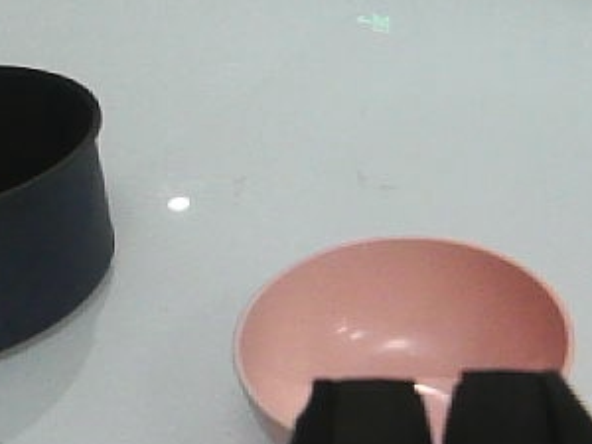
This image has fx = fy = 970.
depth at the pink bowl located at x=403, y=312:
0.438 meters
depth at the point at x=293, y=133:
0.660 meters
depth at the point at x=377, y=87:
0.713 meters
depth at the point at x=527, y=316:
0.408 meters
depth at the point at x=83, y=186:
0.484 meters
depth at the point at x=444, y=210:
0.565 meters
